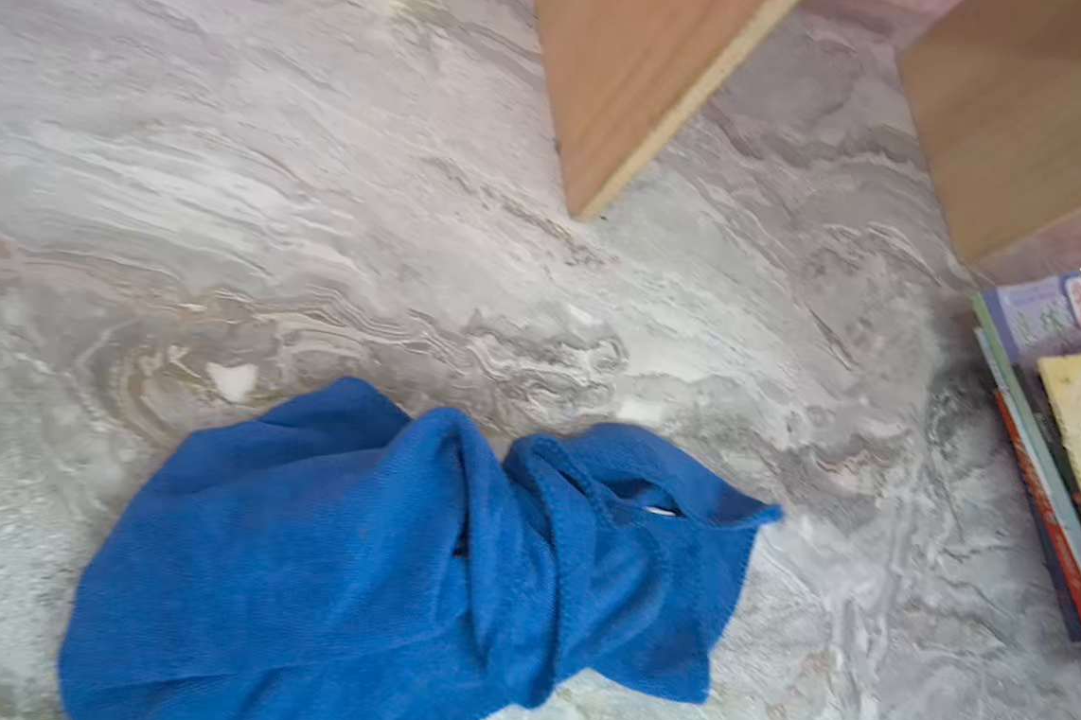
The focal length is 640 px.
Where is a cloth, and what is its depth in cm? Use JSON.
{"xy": [340, 586], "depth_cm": 25.0}
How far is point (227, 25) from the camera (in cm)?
34.3
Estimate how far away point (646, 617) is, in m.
0.320
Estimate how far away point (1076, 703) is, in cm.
46.2
